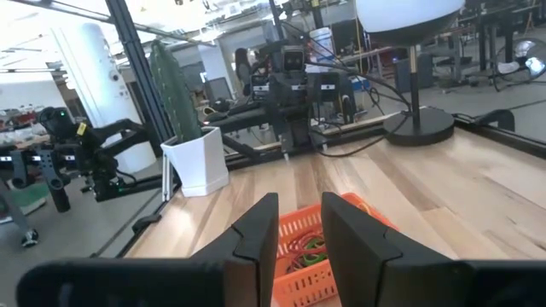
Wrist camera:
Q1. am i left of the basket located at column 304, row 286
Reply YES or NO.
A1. YES

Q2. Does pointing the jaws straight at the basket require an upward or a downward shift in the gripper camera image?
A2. down

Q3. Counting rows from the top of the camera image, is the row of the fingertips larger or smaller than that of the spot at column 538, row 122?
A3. larger

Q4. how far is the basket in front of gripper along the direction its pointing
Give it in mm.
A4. 113 mm

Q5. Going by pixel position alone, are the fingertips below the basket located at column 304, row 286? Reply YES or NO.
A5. NO

